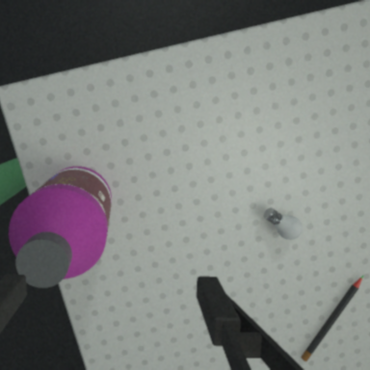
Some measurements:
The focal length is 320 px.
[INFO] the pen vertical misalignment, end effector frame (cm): down 16.7
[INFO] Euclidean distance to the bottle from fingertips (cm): 10.6
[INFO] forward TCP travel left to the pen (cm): 24.3
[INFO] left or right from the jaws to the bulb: right
